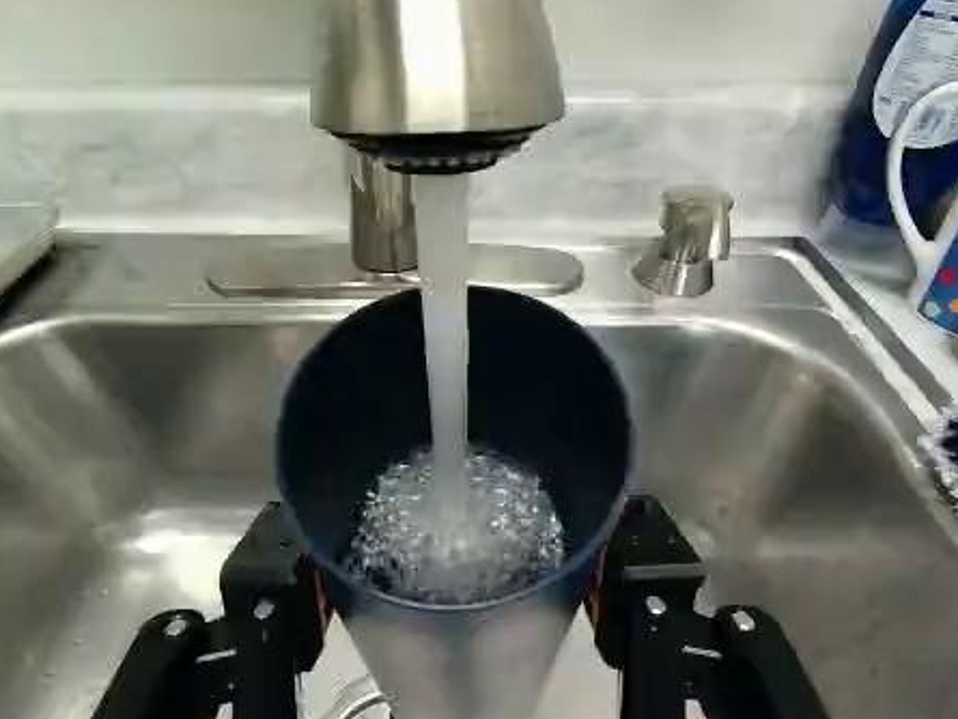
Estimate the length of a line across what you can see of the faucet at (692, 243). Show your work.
Actual span ≈ 4.3 cm
Edges: (661, 231), (725, 257)
Span in pixels = sqrt((725 - 661)^2 + (257 - 231)^2) = 69 px
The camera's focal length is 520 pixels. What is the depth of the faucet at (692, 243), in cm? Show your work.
Distance from the camera = focal length * actual span / span in pixels = 520 * 4.3 / 69 = 32.4 cm
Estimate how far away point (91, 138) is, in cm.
37.8
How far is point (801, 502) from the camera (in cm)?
31.1
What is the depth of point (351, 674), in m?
0.380
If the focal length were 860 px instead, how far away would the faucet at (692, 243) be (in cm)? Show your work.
Distance from the camera = focal length * actual span / span in pixels = 860 * 4.3 / 69 = 53.6 cm
